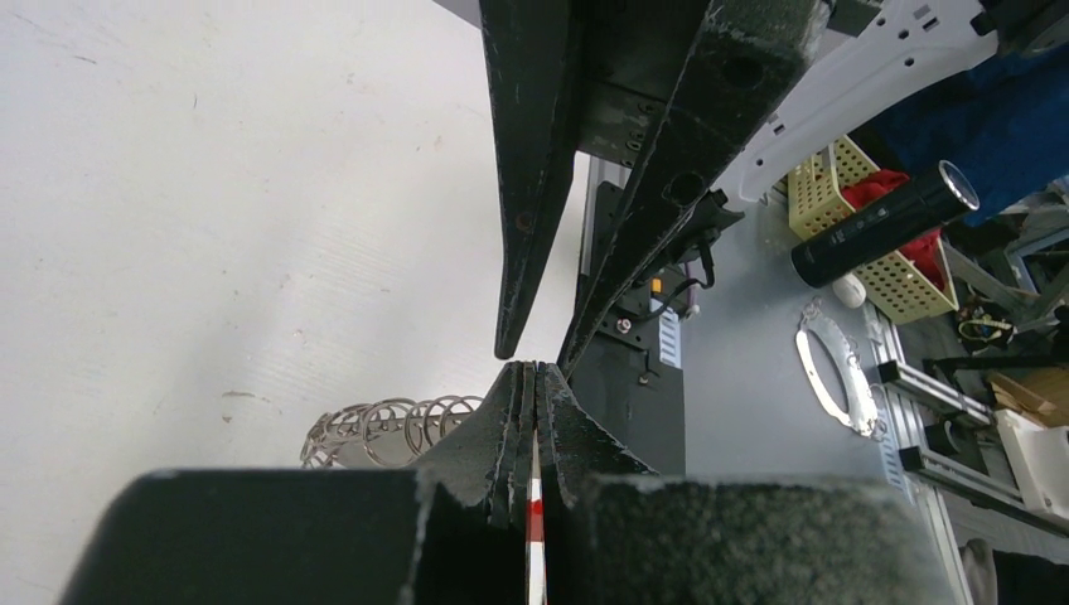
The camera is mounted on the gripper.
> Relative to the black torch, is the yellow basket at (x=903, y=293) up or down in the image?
down
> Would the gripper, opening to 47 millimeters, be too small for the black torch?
Yes
